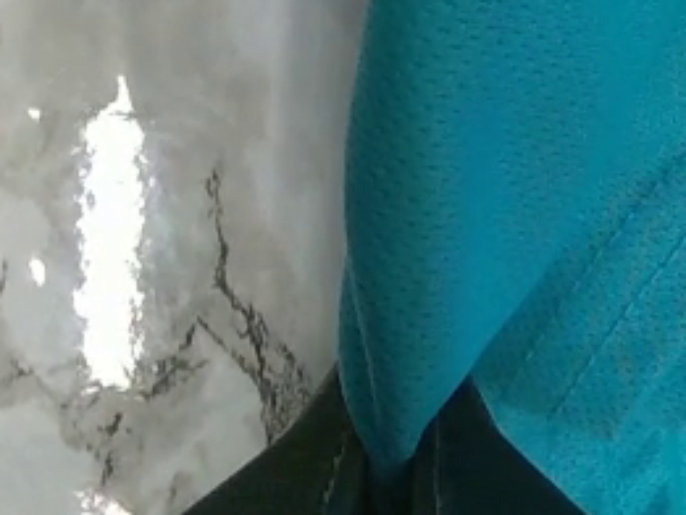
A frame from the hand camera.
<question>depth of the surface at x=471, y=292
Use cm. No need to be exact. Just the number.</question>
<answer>10</answer>
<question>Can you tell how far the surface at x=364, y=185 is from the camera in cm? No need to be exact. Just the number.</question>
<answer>10</answer>
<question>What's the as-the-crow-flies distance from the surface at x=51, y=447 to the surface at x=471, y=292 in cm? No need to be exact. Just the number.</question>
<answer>9</answer>
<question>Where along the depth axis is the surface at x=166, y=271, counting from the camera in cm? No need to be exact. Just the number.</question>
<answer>16</answer>
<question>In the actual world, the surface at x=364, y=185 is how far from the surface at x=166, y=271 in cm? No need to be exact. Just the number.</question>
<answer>7</answer>
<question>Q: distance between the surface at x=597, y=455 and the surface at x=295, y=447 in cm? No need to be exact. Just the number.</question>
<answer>7</answer>
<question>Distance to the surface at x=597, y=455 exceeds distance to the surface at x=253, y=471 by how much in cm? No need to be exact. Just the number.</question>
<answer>6</answer>
